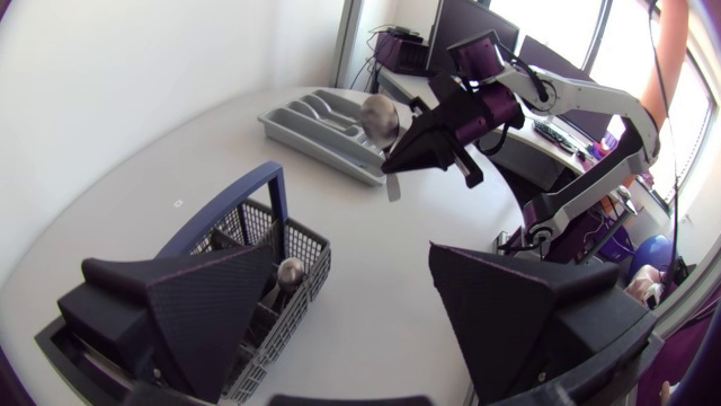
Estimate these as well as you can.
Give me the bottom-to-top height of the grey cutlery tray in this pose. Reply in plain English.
As it sits, the grey cutlery tray is 6 centimeters tall.

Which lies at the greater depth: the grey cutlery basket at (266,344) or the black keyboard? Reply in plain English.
Between the grey cutlery basket at (266,344) and the black keyboard, the more distant from the lens is the black keyboard.

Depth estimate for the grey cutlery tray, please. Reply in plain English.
The grey cutlery tray lies at roughly 63 centimeters from the camera.

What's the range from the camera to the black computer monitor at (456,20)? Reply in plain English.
Seen from the camera, the black computer monitor at (456,20) lies at a depth of 99 centimeters.

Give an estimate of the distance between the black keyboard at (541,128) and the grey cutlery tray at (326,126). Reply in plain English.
The distance from the black keyboard at (541,128) to the grey cutlery tray at (326,126) is 141 centimeters.

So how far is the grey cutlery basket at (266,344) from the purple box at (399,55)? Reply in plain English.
Between the grey cutlery basket at (266,344) and the purple box at (399,55), the distance is 136 centimeters.

